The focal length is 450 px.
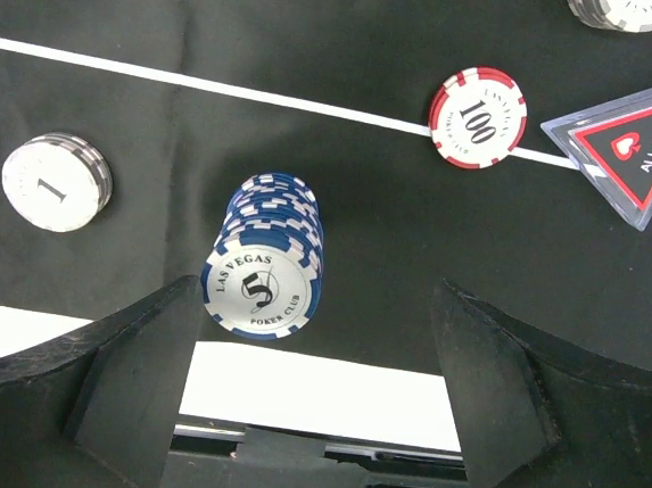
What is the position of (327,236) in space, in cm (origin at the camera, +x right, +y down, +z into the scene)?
(0.1, -0.4, 21.4)

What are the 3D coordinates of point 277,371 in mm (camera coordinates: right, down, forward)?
(-27, 71, 252)

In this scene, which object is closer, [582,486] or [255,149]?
[582,486]

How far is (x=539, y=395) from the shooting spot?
77 millimetres

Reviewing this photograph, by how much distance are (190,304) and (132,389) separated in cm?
4.4

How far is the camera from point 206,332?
0.239m

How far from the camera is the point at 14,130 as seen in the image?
0.189 meters

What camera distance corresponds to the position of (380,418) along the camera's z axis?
0.270m

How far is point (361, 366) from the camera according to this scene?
25.2cm

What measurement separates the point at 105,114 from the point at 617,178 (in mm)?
223

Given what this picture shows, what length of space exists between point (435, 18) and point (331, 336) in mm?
159

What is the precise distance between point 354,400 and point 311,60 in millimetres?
187

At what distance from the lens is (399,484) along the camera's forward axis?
29.6 cm

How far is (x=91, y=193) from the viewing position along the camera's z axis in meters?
0.189

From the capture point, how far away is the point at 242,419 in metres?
0.269

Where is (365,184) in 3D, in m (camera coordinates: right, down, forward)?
(0.018, -0.027, 0.203)

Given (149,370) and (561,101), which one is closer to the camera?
(149,370)

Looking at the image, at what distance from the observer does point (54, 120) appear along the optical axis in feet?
0.614

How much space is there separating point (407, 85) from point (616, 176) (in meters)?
0.101

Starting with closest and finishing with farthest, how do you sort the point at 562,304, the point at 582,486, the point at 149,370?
the point at 582,486 < the point at 149,370 < the point at 562,304

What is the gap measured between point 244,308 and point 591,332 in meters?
0.195

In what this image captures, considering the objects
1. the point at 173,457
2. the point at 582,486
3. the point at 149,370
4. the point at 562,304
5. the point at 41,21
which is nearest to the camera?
the point at 582,486

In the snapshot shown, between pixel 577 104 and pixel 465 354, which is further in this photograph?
pixel 577 104
